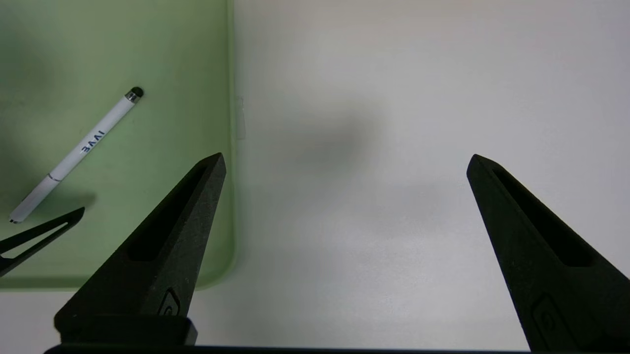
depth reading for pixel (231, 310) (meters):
0.245
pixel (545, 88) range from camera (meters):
0.235
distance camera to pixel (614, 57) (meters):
0.234
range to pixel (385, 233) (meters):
0.240
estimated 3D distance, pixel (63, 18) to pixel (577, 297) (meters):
0.336
